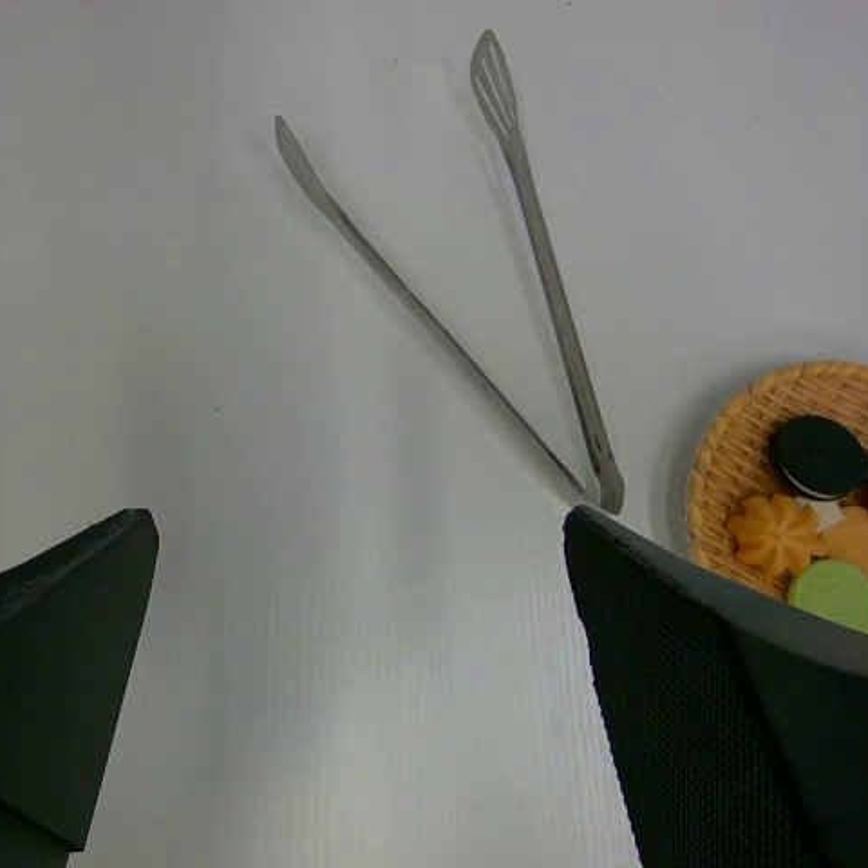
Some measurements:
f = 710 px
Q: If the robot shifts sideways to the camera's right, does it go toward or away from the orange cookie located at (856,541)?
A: toward
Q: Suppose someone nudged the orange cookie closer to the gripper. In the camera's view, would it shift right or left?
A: left
